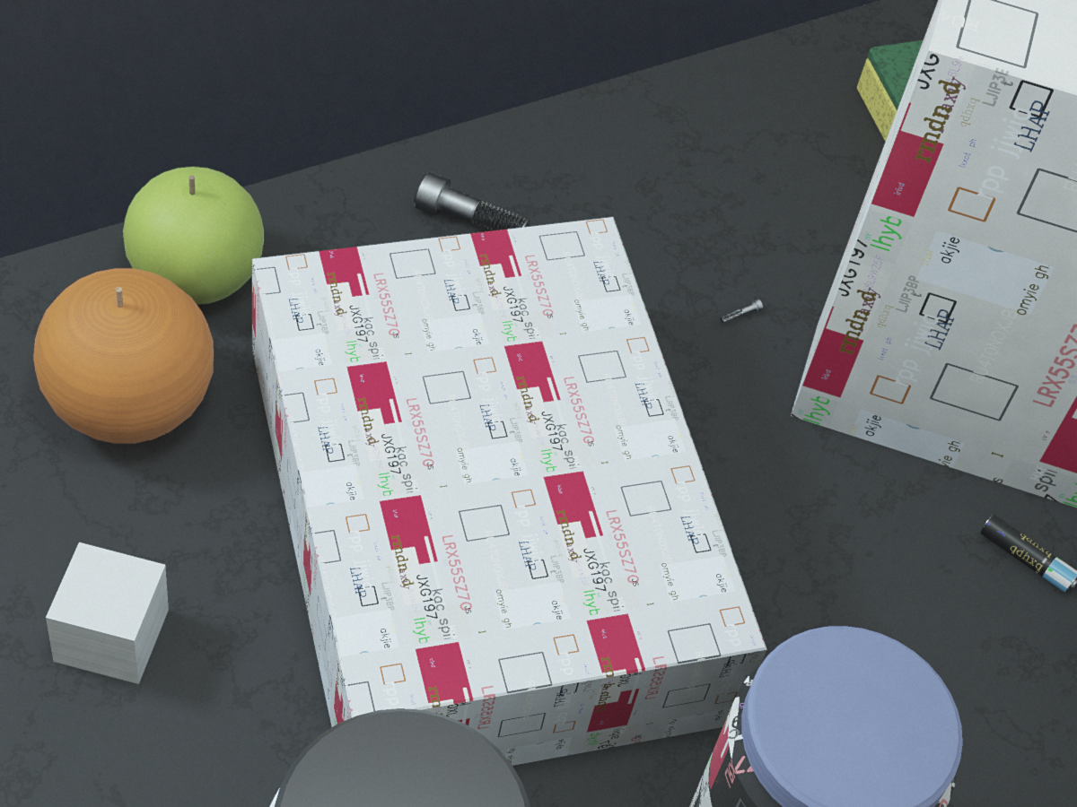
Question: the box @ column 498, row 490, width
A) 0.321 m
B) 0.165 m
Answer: B) 0.165 m

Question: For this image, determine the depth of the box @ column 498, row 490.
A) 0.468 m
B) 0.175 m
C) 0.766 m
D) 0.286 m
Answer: C) 0.766 m

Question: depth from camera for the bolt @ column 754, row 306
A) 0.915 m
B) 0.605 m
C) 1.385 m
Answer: A) 0.915 m

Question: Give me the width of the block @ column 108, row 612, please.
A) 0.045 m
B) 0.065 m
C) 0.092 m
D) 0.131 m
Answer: A) 0.045 m

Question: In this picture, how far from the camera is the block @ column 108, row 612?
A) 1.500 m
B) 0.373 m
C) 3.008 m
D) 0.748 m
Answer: D) 0.748 m

